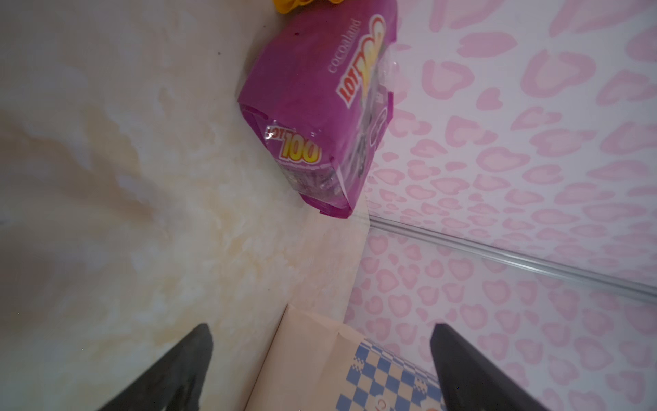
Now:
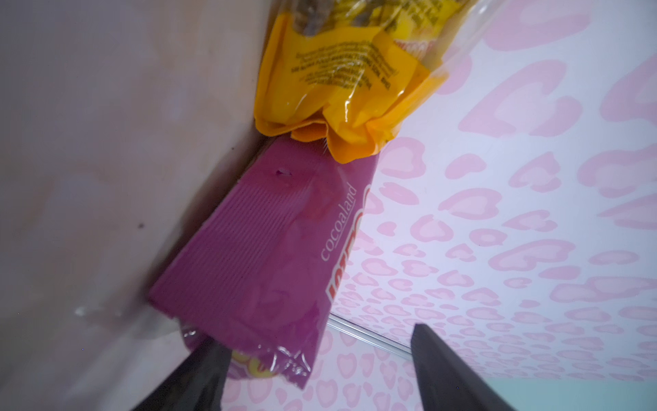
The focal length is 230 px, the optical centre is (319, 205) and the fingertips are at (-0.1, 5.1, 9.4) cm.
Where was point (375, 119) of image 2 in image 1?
out of view
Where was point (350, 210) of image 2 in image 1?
[353, 36]
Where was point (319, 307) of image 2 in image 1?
[331, 105]
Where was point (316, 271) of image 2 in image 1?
[325, 79]
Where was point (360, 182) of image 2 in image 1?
[361, 14]
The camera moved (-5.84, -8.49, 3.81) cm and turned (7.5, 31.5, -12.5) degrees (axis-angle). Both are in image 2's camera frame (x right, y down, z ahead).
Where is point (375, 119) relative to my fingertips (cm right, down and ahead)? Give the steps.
Same point in image 1: out of view, so can't triangulate
Estimated depth ~ 9.9 cm
Right of the camera ~ 2.4 cm
Down from the camera ~ -3.5 cm
Offset = (right, down, depth) - fingertips = (2.4, -3.5, 9.9) - (-0.1, 5.1, 9.4) = (2.5, -8.6, 0.5) cm
Between the fingers? no
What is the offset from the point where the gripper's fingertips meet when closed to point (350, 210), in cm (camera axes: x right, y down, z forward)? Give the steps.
Same point in image 1: (353, 36)
Lens distortion: small, but non-square pixels can throw off triangulation
Estimated depth ~ 11.4 cm
Right of the camera = (x - centre x) * depth / focal length = (350 - 319) * 11.4 / 230 = 1.5 cm
Down from the camera = (y - centre y) * depth / focal length = (210 - 205) * 11.4 / 230 = 0.2 cm
Offset = (right, down, depth) - fingertips = (1.5, 0.2, 11.4) - (-0.1, 5.1, 9.4) = (1.6, -4.9, 2.0) cm
Between the fingers? no
